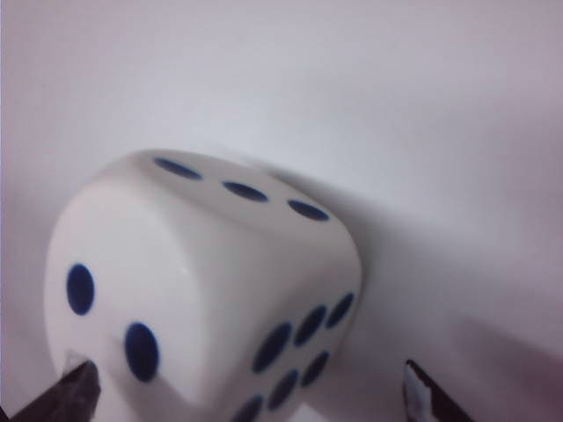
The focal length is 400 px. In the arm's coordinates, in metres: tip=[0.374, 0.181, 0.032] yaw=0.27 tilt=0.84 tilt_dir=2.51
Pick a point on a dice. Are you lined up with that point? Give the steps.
Dice: at (206, 283)
Where the gripper would land if lowered straight down: (298, 346)
Gap right in the image ≈ -0.014 m
Gap up in the image ≈ 0.018 m
Image right, in the arm's axes = (cos(yaw), sin(yaw)) = (cos(0.27), sin(0.27)) = (0.964, 0.267)
Image up, in the arm's axes = (-sin(yaw), cos(yaw)) = (-0.267, 0.964)
Move = gap right · image right + gap up · image up = -0.014 · (0.964, 0.267) + 0.018 · (-0.267, 0.964) = (-0.018, 0.014) m
New position = tip + move = (0.374, 0.181) + (-0.018, 0.014) = (0.356, 0.195) m
Length of the move = √((-0.018)² + 0.014²) = 0.023 m
Lined up (within 0.02 m)? 0.023 ≥ 0.02, so no
